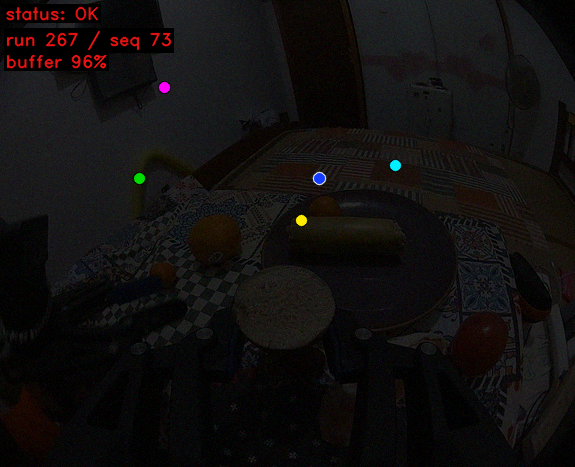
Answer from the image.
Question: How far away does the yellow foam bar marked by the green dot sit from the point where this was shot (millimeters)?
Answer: 1076 millimeters

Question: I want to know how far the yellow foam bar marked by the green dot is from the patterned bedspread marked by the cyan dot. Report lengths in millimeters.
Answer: 1312 millimeters

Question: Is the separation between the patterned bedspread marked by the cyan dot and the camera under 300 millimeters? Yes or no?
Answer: No

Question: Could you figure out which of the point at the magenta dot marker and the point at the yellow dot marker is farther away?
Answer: The point at the magenta dot marker

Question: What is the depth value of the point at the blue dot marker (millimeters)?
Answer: 752 millimeters

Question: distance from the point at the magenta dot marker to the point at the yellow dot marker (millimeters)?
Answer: 1509 millimeters

